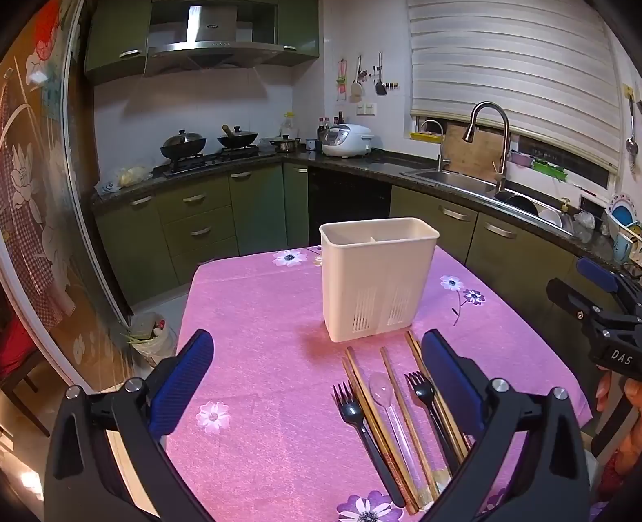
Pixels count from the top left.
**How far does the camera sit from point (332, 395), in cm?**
27.3

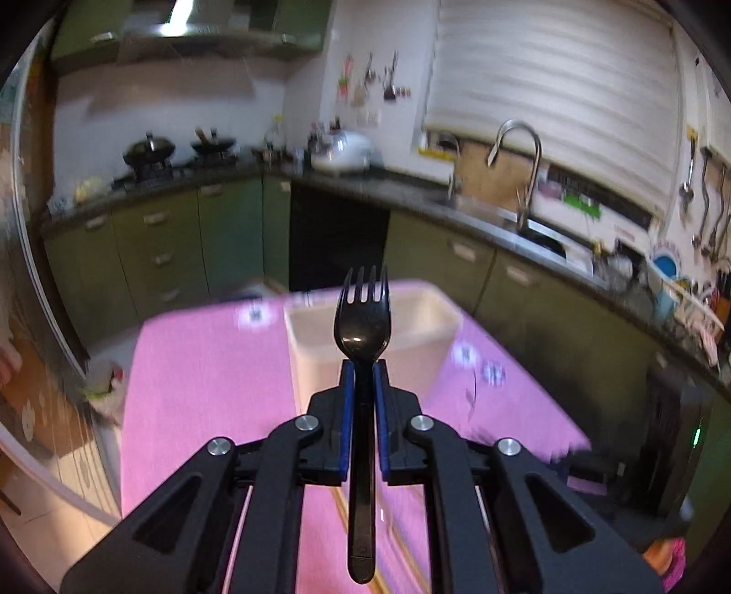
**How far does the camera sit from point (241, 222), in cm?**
147.6

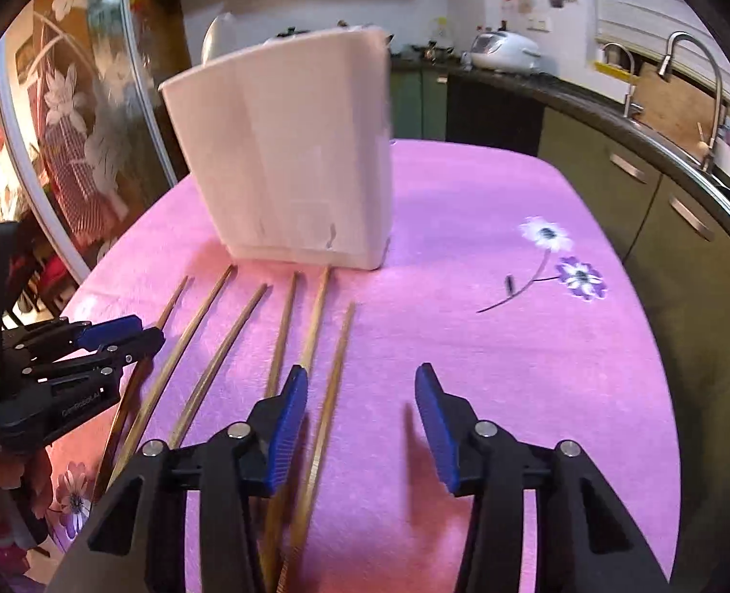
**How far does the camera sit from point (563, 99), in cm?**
51.2

